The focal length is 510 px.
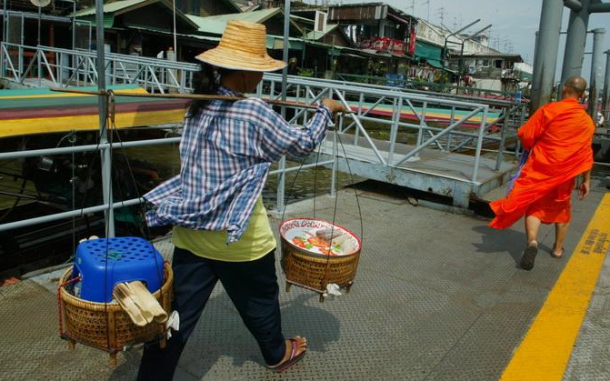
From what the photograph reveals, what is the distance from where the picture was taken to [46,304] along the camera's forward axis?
10.2 feet

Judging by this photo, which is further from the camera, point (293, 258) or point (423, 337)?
point (423, 337)

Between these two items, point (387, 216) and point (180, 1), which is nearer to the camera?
point (387, 216)

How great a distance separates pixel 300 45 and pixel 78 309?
22459mm

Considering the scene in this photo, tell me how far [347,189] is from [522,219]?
2182 millimetres

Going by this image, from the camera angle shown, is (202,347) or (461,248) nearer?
(202,347)

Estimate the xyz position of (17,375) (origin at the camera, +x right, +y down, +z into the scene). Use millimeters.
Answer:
(-1383, 889, 2441)

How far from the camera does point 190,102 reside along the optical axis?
209cm

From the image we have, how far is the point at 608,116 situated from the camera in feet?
60.9

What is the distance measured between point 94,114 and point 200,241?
2.95 metres

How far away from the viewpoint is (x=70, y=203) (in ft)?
20.0

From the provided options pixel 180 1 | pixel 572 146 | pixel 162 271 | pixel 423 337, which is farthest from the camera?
pixel 180 1

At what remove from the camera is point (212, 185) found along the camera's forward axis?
2.00m

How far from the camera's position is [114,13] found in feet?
54.9

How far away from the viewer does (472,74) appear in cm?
4509

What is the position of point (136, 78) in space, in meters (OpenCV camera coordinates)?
(-3.62, -2.41, 10.92)

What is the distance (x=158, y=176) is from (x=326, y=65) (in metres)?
20.7

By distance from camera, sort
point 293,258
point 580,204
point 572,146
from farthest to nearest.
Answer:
point 580,204, point 572,146, point 293,258

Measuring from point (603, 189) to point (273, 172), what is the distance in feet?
17.8

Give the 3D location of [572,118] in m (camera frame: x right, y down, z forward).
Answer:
(2.19, -0.59, 4.15)

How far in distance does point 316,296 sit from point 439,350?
91cm

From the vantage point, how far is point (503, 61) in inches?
1961

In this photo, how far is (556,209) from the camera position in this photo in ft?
14.4
